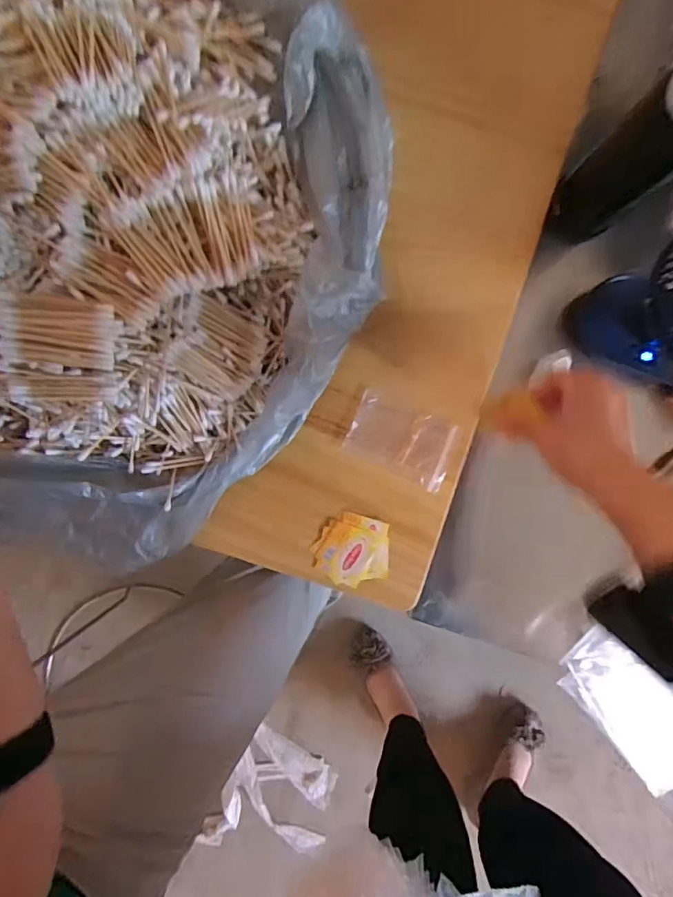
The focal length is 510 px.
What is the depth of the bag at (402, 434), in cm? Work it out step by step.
Opposite edges: (350, 423), (450, 462)
Physical span ≈ 10.1 cm
Apparent span = √((450 − 350)² + (462 − 423)²) = 107 px
Depth = focal length × physical span ÷ apparent span = 510 × 10.1 ÷ 107 = 48.1 cm
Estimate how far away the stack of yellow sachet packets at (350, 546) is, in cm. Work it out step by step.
Opposite edges: (312, 550), (389, 550)
Physical span ≈ 7.3 cm
Apparent span = 389 − 312 = 77 px
Depth = focal length × physical span ÷ apparent span = 510 × 7.3 ÷ 77 = 48.4 cm
